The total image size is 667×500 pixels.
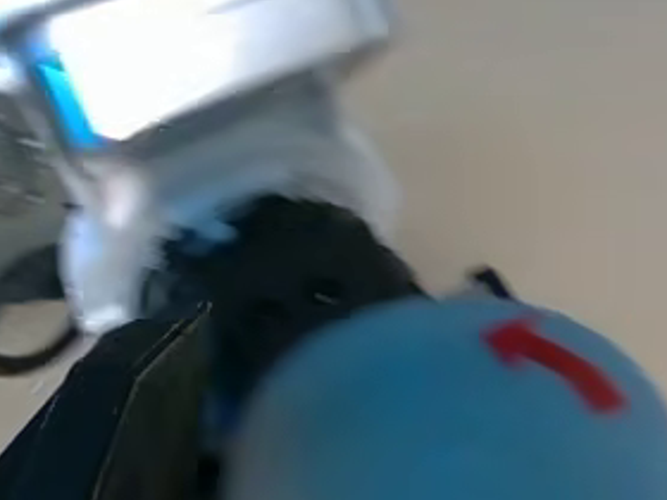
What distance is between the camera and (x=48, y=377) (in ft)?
1.12

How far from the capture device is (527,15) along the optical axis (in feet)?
1.70

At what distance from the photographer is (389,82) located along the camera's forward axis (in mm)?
477

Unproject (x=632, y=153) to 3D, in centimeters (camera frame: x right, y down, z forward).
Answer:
(13.6, -4.4, 42.0)

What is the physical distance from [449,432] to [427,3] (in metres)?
0.46

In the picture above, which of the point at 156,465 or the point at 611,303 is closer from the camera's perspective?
the point at 156,465

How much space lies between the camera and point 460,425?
10.8 centimetres

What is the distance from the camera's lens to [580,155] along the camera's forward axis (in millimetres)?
422

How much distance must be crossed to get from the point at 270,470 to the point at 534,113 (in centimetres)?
36.6

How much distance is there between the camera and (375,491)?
0.342 feet

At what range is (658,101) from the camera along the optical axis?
1.471ft

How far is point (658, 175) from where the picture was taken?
0.41 meters

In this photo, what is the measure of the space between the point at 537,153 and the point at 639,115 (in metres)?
0.06

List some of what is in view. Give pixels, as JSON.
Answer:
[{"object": "cap", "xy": [463, 482]}]

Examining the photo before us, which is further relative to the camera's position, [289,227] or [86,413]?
[289,227]

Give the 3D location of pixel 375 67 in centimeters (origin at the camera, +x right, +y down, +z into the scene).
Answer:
(2.2, -9.4, 48.8)

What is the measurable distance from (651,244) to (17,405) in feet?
0.82

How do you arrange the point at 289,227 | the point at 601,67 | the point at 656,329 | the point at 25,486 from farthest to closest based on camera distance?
the point at 601,67, the point at 656,329, the point at 289,227, the point at 25,486
